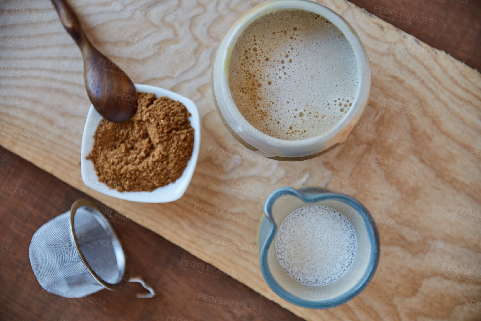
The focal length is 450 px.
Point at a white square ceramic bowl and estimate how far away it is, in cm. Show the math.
Position in the image: (160, 192)
Opposite edges: (81, 172), (199, 138)
Span in the image = sqrt((199 - 81)^2 + (172 - 138)^2) = 123 px
Physical span: about 7.7 cm
Distance = focal length * physical span / span in the image = 450 * 7.7 / 123 = 28.2 cm
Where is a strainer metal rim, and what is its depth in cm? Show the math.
Position in the image: (110, 234)
Opposite edges: (80, 198), (119, 288)
Span in the image = sqrt((119 - 80)^2 + (288 - 198)^2) = 98 px
Physical span: about 6.7 cm
Distance = focal length * physical span / span in the image = 450 * 6.7 / 98 = 30.8 cm
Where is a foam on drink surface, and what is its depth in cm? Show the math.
Position in the image: (293, 74)
Opposite edges: (247, 25), (337, 123)
Span in the image = sqrt((337 - 247)^2 + (123 - 25)^2) = 133 px
Physical span: about 6.8 cm
Distance = focal length * physical span / span in the image = 450 * 6.8 / 133 = 23.0 cm
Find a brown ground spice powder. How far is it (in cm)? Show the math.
Position in the image: (144, 146)
Opposite edges: (99, 177), (189, 115)
Span in the image = sqrt((189 - 99)^2 + (177 - 115)^2) = 109 px
Physical span: about 6.8 cm
Distance = focal length * physical span / span in the image = 450 * 6.8 / 109 = 28.1 cm
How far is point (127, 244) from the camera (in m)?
0.310
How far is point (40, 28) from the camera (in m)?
0.300
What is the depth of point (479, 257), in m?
0.291
